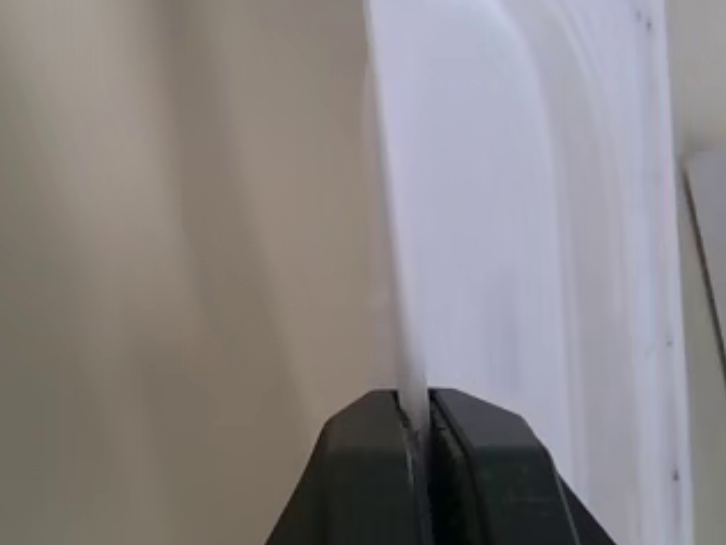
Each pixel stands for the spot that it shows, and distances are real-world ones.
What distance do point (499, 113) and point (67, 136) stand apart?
6.9 cm

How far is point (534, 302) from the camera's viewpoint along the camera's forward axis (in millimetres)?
157

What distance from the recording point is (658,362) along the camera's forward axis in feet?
0.624

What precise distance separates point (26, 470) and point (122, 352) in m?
0.023

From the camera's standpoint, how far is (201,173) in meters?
0.153

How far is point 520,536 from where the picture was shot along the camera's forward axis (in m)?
0.067

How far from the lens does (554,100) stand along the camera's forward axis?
0.543 ft

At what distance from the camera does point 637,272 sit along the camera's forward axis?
18.8cm

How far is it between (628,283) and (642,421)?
0.091ft

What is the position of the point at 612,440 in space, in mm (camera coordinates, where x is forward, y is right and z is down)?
(173, 48, 32)

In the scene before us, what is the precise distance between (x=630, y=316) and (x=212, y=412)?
8.9cm

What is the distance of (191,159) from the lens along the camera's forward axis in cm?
15.3

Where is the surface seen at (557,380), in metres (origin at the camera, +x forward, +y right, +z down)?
(0.162, 0.034, 0.019)

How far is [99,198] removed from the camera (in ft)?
0.452

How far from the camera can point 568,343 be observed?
0.166 meters

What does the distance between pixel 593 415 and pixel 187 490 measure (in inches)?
3.09

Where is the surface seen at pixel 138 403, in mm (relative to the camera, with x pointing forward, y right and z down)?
(132, -33, 20)
